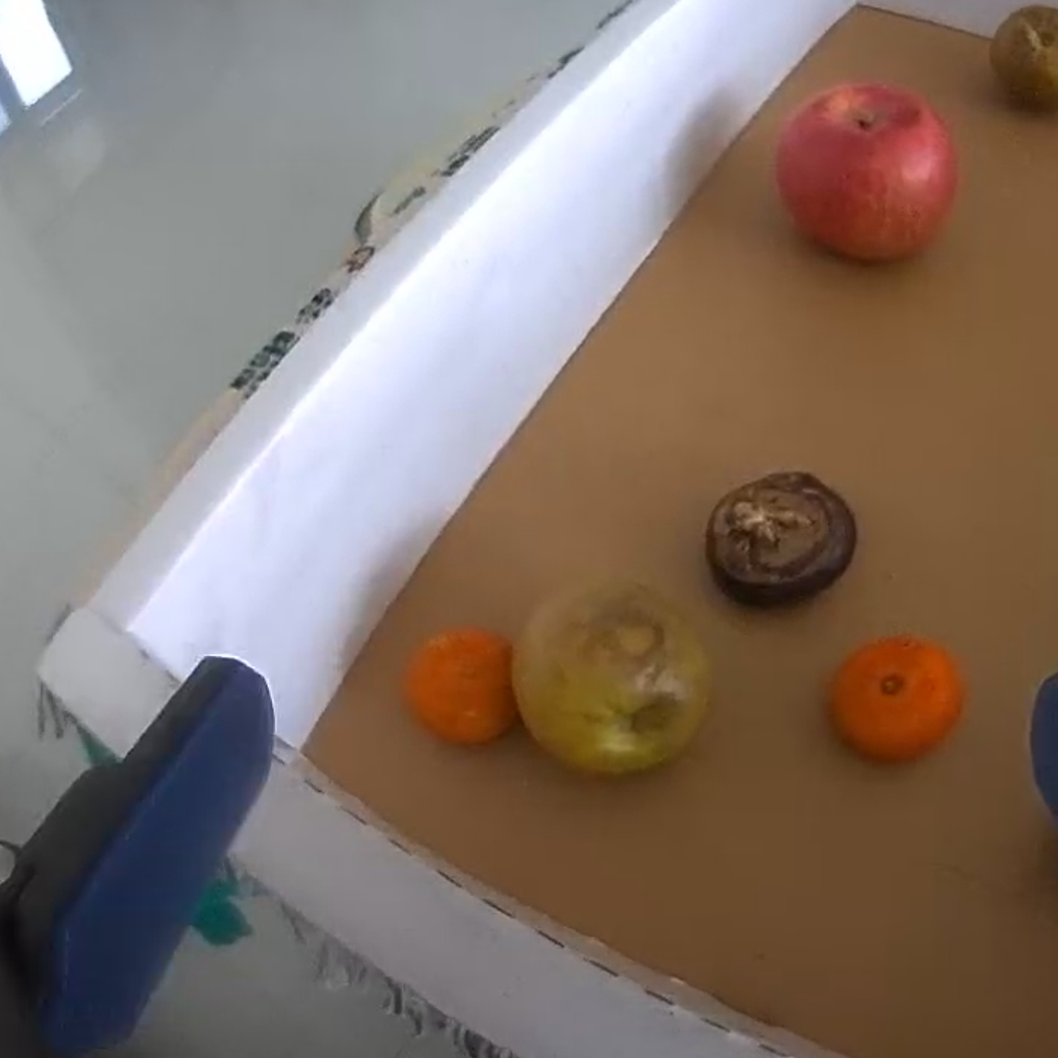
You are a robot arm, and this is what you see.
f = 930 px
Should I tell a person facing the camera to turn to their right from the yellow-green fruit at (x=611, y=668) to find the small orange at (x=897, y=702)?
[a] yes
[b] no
b
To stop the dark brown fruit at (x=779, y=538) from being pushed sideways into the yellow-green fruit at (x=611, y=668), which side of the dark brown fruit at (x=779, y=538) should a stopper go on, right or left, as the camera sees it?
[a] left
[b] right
a
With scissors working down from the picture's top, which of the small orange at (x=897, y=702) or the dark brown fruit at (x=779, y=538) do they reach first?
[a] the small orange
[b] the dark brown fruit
b
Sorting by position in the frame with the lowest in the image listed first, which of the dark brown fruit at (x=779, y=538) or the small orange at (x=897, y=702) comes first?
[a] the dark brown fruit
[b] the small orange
b
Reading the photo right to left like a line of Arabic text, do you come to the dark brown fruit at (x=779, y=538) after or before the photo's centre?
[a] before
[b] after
a
